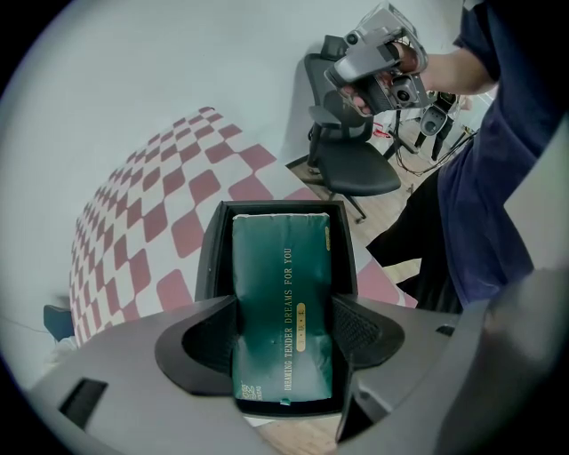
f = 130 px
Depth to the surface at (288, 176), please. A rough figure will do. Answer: around 260 mm
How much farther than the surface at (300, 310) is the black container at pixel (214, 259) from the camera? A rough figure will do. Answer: around 28 mm
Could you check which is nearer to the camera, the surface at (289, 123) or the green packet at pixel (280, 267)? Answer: the green packet at pixel (280, 267)
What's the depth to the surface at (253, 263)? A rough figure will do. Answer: around 80 mm
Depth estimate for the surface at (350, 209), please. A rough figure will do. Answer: around 1056 mm
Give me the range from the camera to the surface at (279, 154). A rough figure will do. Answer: around 1054 mm
